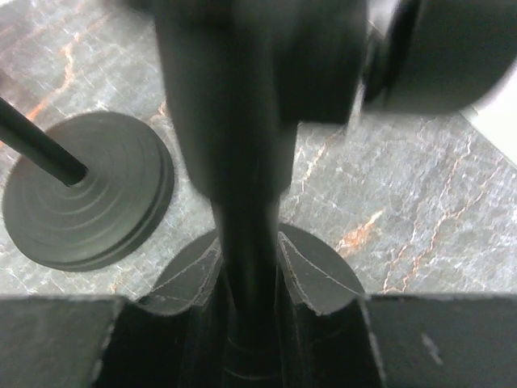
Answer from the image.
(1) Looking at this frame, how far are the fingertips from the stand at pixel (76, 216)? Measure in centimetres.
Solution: 12
